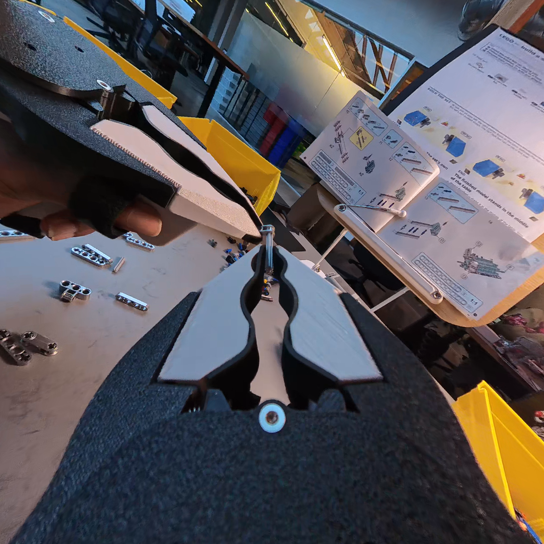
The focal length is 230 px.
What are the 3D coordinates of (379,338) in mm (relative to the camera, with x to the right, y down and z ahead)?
(36, 22, 76)

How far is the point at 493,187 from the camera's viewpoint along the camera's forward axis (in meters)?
0.334

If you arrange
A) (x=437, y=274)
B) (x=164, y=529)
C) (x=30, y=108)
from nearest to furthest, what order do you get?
(x=164, y=529)
(x=30, y=108)
(x=437, y=274)

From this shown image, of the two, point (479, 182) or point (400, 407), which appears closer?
point (400, 407)

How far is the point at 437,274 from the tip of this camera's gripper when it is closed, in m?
0.306

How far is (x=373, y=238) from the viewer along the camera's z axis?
13.90 inches

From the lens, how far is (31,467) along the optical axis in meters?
0.128

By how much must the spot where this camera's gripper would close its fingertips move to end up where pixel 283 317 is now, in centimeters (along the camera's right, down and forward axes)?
(1.8, 8.5, 20.6)

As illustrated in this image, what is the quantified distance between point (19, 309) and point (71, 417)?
9.3cm

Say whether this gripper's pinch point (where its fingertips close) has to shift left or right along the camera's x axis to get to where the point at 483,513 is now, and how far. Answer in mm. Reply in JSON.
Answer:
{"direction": "right", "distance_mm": 39}

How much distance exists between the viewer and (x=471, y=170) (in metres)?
0.343

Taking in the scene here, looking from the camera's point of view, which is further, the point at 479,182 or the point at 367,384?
the point at 479,182

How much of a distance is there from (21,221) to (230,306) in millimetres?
169

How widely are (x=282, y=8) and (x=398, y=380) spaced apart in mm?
6417

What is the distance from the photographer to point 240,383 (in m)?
0.072

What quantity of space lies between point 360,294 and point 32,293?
2.439 m

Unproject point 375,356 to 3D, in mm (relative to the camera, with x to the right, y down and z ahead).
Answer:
(32, 26, 70)

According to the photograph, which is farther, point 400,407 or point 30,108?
point 30,108

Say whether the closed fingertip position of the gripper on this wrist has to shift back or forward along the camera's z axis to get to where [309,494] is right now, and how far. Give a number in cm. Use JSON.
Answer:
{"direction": "back", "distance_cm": 11.1}

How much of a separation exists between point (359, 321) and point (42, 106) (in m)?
0.143

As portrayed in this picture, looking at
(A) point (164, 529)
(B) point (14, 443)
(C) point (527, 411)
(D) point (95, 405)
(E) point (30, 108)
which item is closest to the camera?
(A) point (164, 529)

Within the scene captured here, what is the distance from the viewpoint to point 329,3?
3591 mm

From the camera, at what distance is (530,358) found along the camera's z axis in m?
1.273

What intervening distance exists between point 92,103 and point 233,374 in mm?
136

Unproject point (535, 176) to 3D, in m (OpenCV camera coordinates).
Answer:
(0.375, -0.136, 0.325)

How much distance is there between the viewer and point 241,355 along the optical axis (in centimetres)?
7.0

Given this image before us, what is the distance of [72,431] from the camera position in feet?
0.479
